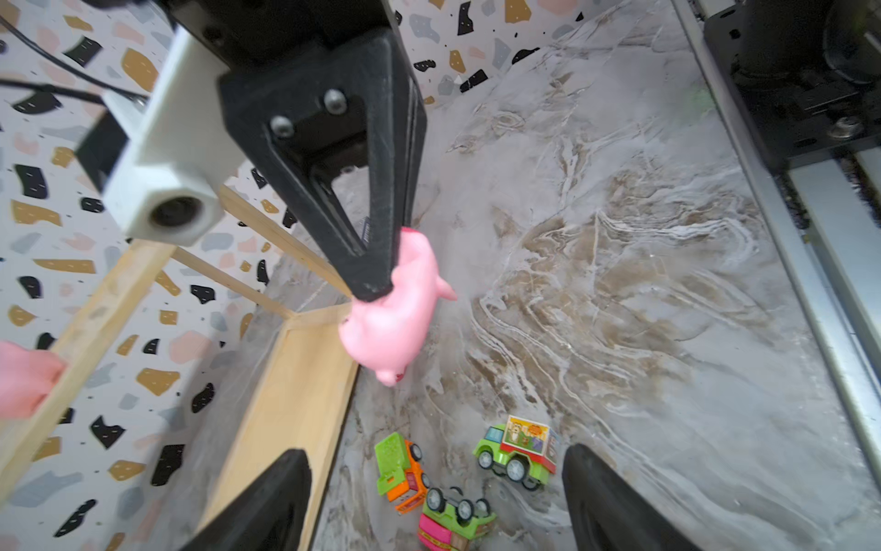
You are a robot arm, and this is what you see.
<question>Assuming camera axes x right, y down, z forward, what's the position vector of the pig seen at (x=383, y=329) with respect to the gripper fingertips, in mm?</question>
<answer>(-16, -38, 2)</answer>
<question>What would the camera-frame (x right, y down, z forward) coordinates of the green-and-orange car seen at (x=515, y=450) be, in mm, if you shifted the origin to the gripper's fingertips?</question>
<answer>(52, 50, 106)</answer>
